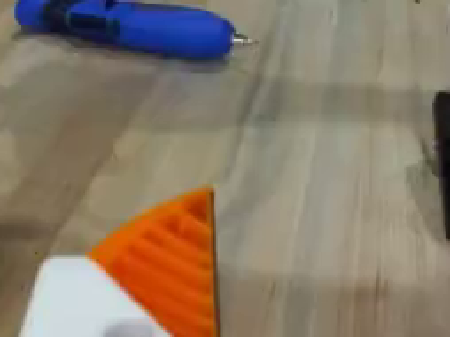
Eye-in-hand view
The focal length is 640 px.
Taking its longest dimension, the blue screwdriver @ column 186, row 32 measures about 0.226 m.
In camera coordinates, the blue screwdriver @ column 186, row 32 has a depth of 0.576 m.
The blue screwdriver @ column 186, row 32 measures 0.041 m across.
